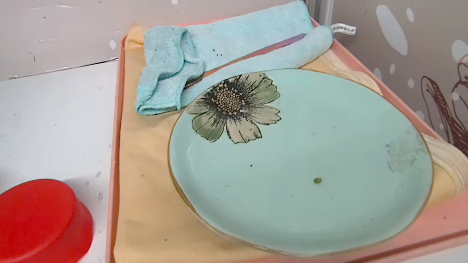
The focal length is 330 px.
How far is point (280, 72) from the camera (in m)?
0.339
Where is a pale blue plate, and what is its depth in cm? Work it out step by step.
Pixel: (300, 161)
Edges: (172, 131), (428, 194)
Span in the image = sqrt((428 - 172)**2 + (194 - 131)**2) = 264 px
Actual span ~ 19.1 cm
Distance from the camera = focal length * actual span / span in the image = 330 * 19.1 / 264 = 23.9 cm
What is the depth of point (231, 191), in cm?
24.3
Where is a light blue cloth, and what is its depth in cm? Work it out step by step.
Pixel: (188, 51)
Edges: (141, 73), (331, 32)
Span in the image = sqrt((331 - 141)**2 + (73 - 32)**2) = 194 px
Actual span ~ 23.0 cm
Distance from the camera = focal length * actual span / span in the image = 330 * 23.0 / 194 = 39.1 cm
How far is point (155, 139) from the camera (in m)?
0.292
